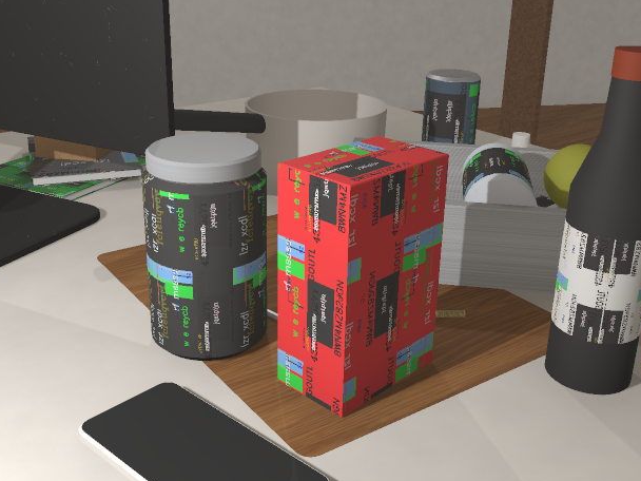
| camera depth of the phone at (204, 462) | 44.9 cm |
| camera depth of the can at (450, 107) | 101.8 cm |
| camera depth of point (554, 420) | 50.6 cm |
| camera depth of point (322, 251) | 47.3 cm |
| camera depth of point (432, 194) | 50.5 cm |
